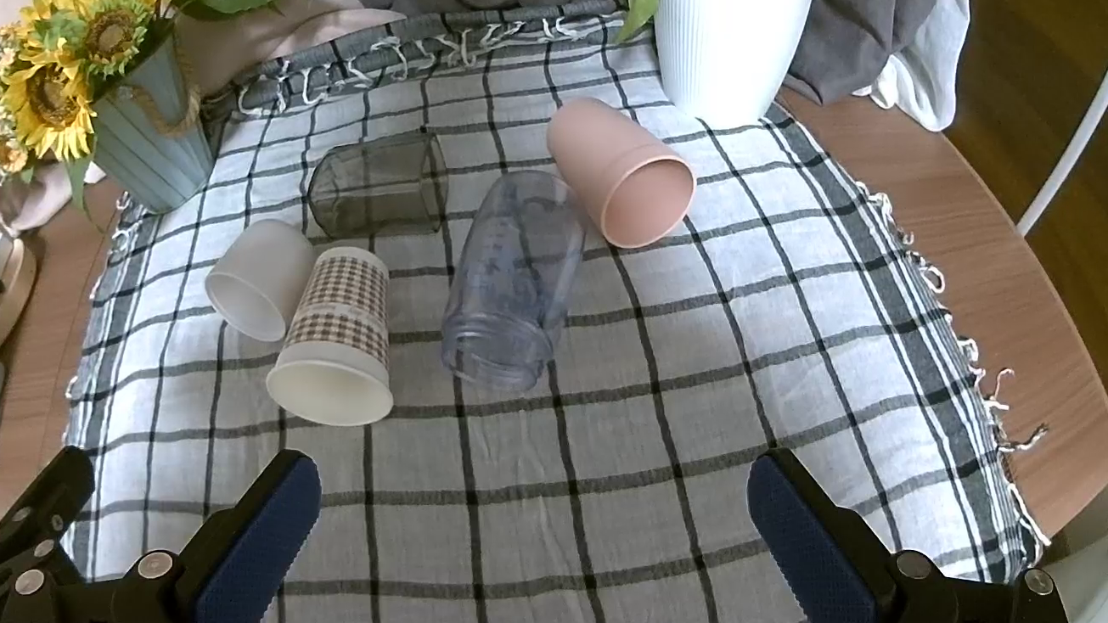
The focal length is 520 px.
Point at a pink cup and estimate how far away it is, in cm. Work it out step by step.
Pixel: (650, 204)
Opposite edges: (578, 195), (657, 139)
Span in the image = √((657 − 578)² + (195 − 139)²) = 97 px
Real span ≈ 6.4 cm
Distance from the camera = focal length × real span ÷ span in the image = 520 × 6.4 ÷ 97 = 34.3 cm
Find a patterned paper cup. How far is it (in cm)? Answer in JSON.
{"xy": [329, 377], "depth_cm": 26.4}
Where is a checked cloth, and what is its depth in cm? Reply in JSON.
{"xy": [537, 575], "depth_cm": 24.7}
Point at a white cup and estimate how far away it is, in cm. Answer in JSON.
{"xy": [259, 281], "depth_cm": 29.8}
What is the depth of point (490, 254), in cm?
29.5
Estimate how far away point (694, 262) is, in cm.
35.0
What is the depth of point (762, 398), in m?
0.29
